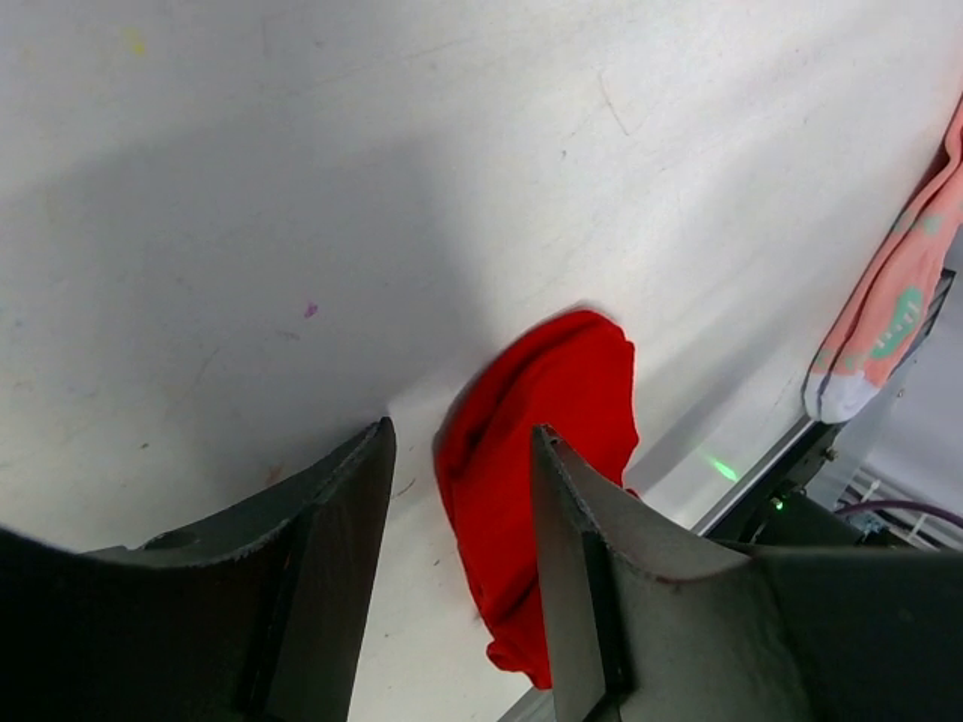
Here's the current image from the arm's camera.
**Question:** if the hand moves 2 cm straight ahead, does it still fall short of the short red fabric sock at (x=563, y=376)
**Answer:** yep

**Question:** quick check: the short red fabric sock at (x=563, y=376) left or right of the tool tip
Use a full sentence.
**Answer:** Compared with the jaws, the short red fabric sock at (x=563, y=376) is off to the right.

